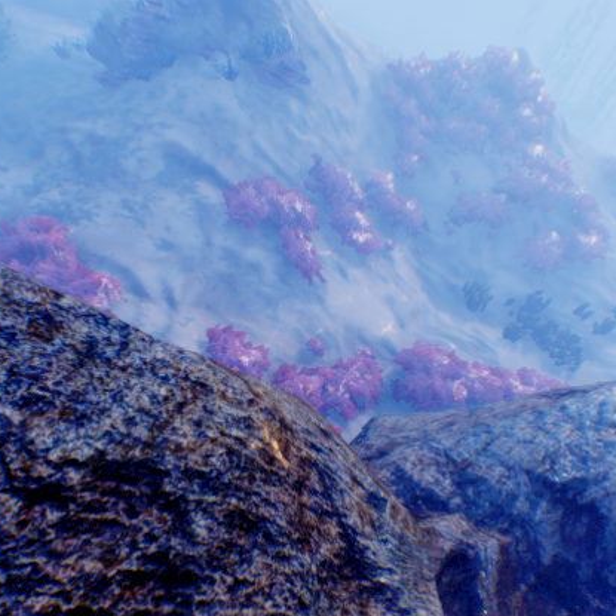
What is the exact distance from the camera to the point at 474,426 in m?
5.43

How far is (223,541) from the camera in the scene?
1.68 metres

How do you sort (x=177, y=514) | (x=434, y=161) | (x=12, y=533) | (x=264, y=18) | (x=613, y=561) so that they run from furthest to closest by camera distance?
(x=434, y=161) > (x=264, y=18) > (x=613, y=561) > (x=177, y=514) > (x=12, y=533)

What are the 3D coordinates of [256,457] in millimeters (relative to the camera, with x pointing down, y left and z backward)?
(652, 223, -1992)

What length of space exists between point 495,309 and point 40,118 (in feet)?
46.4

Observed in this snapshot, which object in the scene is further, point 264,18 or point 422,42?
point 422,42

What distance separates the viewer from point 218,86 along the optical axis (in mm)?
13671

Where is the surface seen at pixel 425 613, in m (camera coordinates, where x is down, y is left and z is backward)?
(1.51, -0.58, -2.20)

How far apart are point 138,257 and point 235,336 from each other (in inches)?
125

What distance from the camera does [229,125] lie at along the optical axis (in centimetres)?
1317

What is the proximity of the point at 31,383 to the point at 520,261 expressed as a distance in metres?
16.5

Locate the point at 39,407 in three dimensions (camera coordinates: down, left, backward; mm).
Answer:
(328, 870, -1518)

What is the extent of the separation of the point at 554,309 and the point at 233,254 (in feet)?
35.0

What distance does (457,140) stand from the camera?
56.8 ft

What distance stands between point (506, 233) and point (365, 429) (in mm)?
12226

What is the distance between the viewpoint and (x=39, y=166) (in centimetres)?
1225

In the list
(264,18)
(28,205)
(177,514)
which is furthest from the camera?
(264,18)

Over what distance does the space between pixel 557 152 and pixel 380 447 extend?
18.5m

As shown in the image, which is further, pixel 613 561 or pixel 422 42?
pixel 422 42

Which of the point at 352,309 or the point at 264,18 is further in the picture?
the point at 264,18

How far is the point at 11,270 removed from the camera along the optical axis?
1.76m

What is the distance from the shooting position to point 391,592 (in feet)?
7.19

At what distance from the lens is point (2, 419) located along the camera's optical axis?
1.44m
